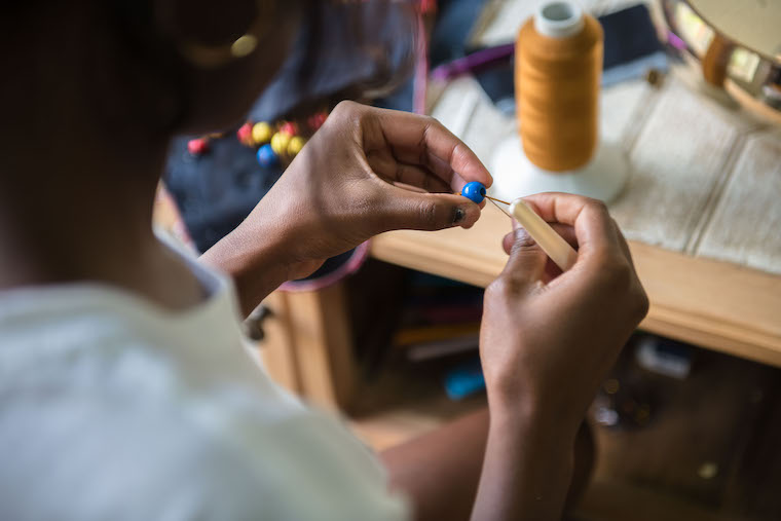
**Question:** Could you tell me how long the white spool holder at pixel (548, 181) is in the real world?
A) 9.1 cm
B) 5.9 cm
C) 3.7 cm
**Answer:** A) 9.1 cm

**Question:** Please estimate the real-world length of the orange thread, taking its longest visible dimension.
A) 10.1 cm
B) 3.0 cm
C) 5.5 cm
D) 1.7 cm
**Answer:** A) 10.1 cm

**Question:** how wide would u say the orange thread is
A) 10.2 cm
B) 5.1 cm
**Answer:** B) 5.1 cm

**Question:** How far should the jaws open to grab the beige wooden tool?
**Answer:** 1.2 cm

**Question:** Tell me the distance between the orange thread at pixel (558, 95) and the white spool holder at pixel (548, 181).
A) 7.2 cm
B) 4.5 cm
**Answer:** A) 7.2 cm

